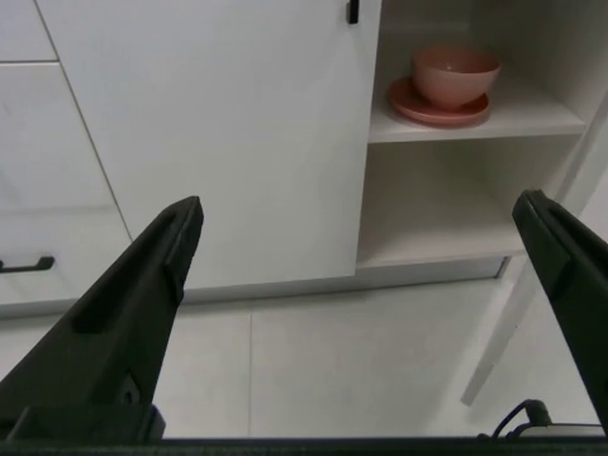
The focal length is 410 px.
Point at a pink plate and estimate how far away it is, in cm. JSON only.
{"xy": [437, 113], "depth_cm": 67.2}
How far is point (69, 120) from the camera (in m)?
0.55
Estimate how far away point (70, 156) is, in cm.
57.9
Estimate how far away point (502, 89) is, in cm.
77.3
